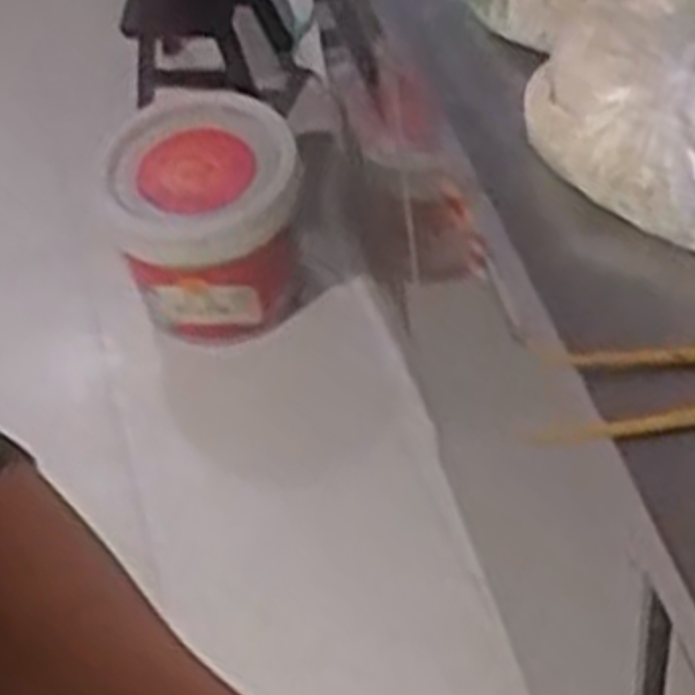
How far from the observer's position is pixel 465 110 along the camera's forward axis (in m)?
0.836

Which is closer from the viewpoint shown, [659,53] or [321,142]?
[659,53]

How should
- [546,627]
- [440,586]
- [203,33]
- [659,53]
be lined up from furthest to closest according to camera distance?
[203,33] > [440,586] > [546,627] > [659,53]

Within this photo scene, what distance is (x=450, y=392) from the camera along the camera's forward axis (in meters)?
1.344

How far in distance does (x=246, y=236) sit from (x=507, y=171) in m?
0.816

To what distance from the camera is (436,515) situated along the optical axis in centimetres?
163.0

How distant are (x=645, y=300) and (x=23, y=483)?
41.6cm

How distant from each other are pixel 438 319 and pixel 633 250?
1.862ft

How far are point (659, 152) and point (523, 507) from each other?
616 millimetres

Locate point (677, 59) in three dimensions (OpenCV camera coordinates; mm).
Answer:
(161, -140, 723)

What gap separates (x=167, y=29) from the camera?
1.866 m

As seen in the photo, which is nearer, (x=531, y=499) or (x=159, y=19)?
(x=531, y=499)

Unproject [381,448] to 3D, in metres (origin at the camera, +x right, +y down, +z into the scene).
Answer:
(0.039, 0.112, 1.688)

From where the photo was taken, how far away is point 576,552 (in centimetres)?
122.6

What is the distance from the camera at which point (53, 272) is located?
6.482 ft

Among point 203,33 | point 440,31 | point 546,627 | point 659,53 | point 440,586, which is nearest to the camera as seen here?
point 659,53

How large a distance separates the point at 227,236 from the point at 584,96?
88.4cm

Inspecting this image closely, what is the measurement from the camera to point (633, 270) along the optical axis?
2.536ft

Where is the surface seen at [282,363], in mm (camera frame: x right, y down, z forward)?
(-75, 18, 1778)

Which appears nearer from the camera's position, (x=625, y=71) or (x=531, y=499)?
(x=625, y=71)

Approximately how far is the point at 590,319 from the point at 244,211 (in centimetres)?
84.5

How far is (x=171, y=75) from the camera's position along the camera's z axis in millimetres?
1853

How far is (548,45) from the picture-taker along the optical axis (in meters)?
0.803
